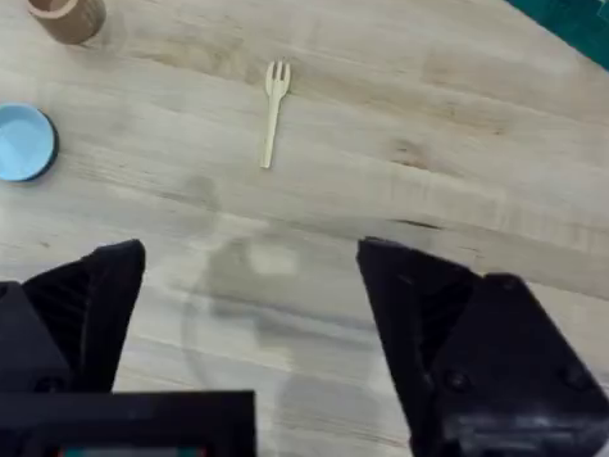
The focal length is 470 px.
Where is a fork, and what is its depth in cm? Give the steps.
Position in the image: (277, 76)
Edge pixels: (260, 166), (281, 60)
Apparent span = sqrt((281 - 260)**2 + (166 - 60)**2) = 108 px
Real span ~ 11.3 cm
Depth = focal length * real span / apparent span = 470 * 11.3 / 108 = 49.2 cm
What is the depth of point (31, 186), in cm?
48.3
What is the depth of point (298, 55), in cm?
49.6
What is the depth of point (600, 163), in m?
0.50
